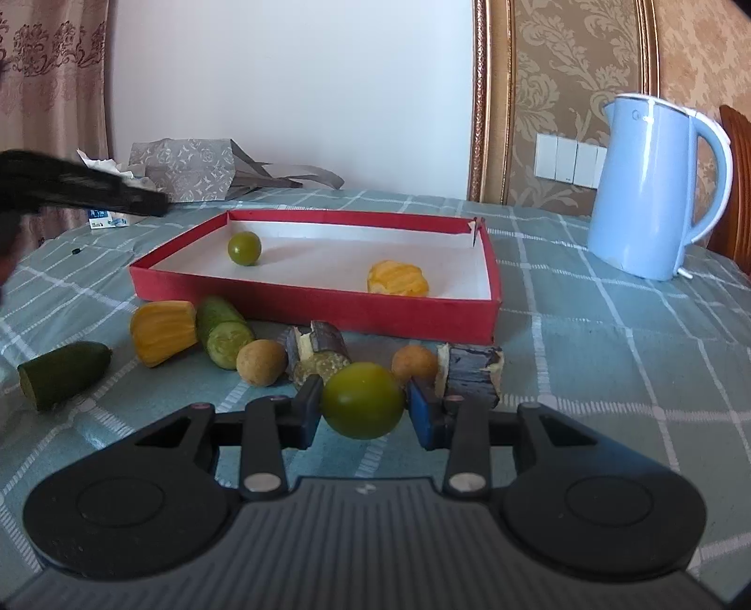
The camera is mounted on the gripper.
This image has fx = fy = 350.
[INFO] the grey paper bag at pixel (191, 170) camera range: 58.6 centimetres
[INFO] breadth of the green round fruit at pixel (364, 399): 3.0 centimetres
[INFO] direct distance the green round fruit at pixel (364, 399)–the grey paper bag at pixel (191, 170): 63.7 centimetres
